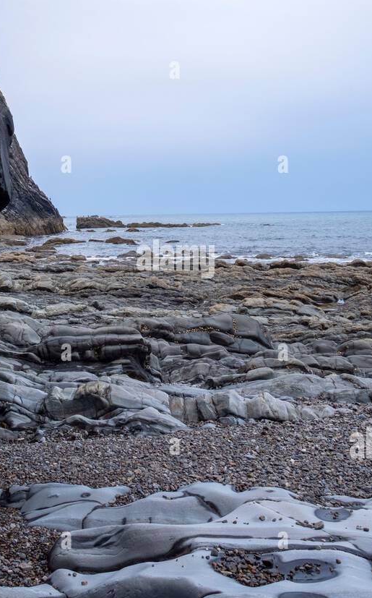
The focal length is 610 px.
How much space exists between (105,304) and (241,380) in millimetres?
8439

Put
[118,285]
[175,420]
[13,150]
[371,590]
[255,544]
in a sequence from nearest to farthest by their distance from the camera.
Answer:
1. [371,590]
2. [255,544]
3. [175,420]
4. [118,285]
5. [13,150]

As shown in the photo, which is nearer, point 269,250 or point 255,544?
point 255,544

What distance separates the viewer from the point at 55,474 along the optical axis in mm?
7093

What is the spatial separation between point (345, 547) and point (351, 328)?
13.8 metres

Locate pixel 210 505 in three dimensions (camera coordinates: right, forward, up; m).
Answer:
(0.23, 5.84, -1.96)

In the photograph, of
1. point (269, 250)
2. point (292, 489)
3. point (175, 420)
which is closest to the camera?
point (292, 489)

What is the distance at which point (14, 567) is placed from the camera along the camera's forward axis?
16.1ft

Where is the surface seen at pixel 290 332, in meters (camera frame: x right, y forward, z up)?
(3.05, 17.88, -0.99)

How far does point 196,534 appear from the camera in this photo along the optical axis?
488 cm

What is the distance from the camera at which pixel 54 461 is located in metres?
7.59

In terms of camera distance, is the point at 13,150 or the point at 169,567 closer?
the point at 169,567

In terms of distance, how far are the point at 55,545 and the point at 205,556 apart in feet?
4.70

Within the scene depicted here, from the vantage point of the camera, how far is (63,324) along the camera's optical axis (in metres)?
15.2

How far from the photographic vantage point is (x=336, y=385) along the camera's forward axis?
1190cm

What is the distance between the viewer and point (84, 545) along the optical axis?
17.0ft

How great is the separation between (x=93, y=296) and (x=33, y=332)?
9.74 metres

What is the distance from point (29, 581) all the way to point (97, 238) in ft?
208

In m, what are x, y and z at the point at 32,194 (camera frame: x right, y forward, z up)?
(-19.01, 74.93, 12.84)

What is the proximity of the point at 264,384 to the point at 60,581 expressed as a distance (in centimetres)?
740

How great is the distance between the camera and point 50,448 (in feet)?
26.7

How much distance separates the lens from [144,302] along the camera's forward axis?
72.7 feet

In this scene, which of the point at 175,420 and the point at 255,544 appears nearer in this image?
the point at 255,544
